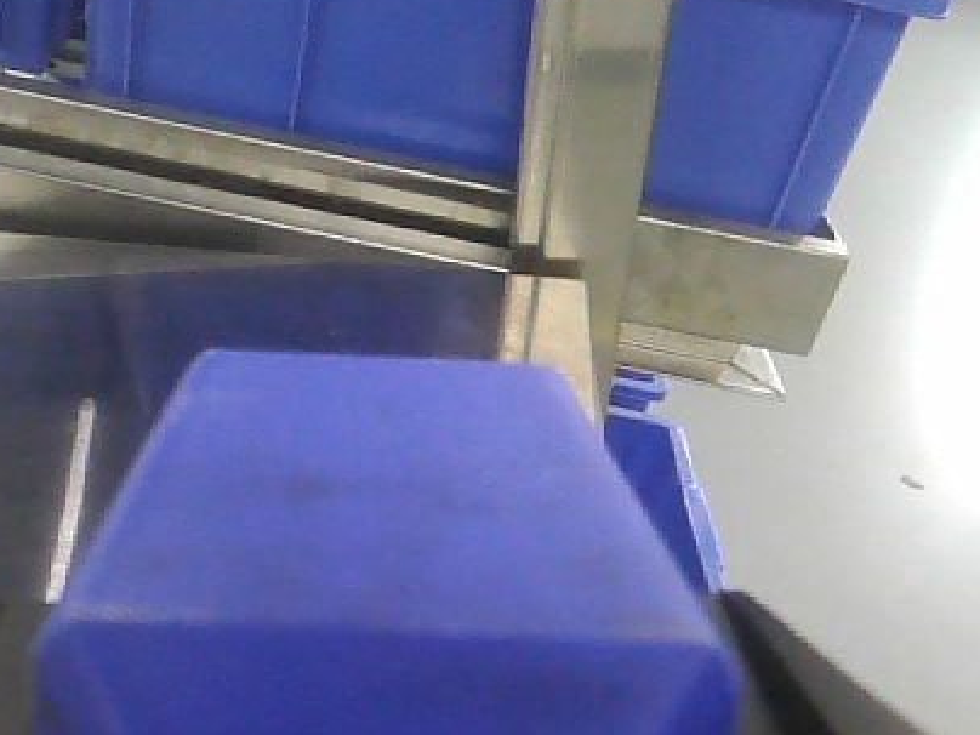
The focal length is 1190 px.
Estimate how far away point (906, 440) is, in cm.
192.6
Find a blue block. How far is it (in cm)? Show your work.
Position in the image: (386, 670)
Edges: (40, 662), (731, 662)
Apparent span = 731 − 40 = 691 px
Real span ≈ 4.2 cm
Depth = focal length × real span ÷ apparent span = 1190 × 4.2 ÷ 691 = 7.2 cm
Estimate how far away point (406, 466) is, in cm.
9.7
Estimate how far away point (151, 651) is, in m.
0.07
